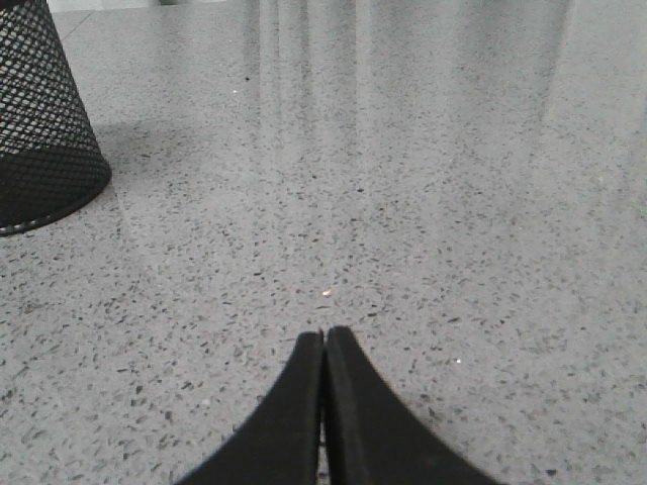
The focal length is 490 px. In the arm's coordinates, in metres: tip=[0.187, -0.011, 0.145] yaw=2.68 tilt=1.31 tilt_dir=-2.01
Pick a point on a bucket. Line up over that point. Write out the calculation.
Bucket: pixel (40, 132)
Going straight down, the gripper lands at: (342, 450)
Gap right in the picture: about -0.125 m
Gap up in the picture: about 0.134 m
Picture right, in the arm's axes = (cos(yaw), sin(yaw)) = (cos(2.68), sin(2.68)) = (-0.895, 0.445)
Picture up, in the arm's axes = (-sin(yaw), cos(yaw)) = (-0.445, -0.895)
Move = gap right * picture right + gap up * picture up = -0.125 * (-0.895, 0.445) + 0.134 * (-0.445, -0.895) = (0.052, -0.176) m
Goal = tip + move = (0.187, -0.011) + (0.052, -0.176) = (0.239, -0.187) m
Distance to move = sqrt(0.052^2 + (-0.176)^2) = 0.184 m
Already lined up (within 0.02 m)? 0.184 >= 0.02, so no
